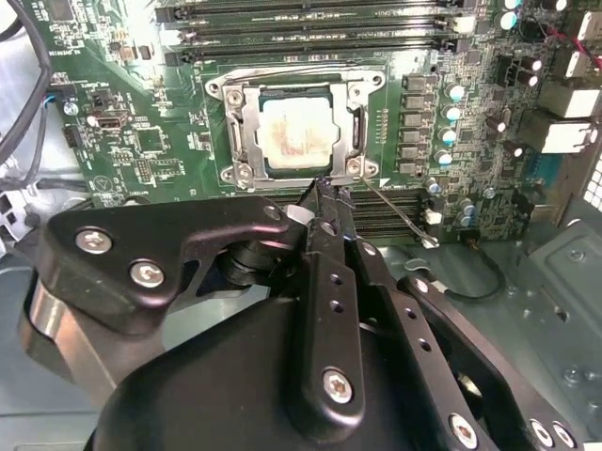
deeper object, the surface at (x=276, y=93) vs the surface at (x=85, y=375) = the surface at (x=276, y=93)
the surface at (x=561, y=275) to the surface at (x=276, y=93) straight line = 7.4 inches
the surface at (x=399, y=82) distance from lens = 8.4 inches
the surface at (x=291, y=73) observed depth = 8.2 inches
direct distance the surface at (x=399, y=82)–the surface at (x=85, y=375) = 8.1 inches
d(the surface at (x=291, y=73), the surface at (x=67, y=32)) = 4.8 inches
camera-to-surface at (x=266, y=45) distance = 7.9 inches
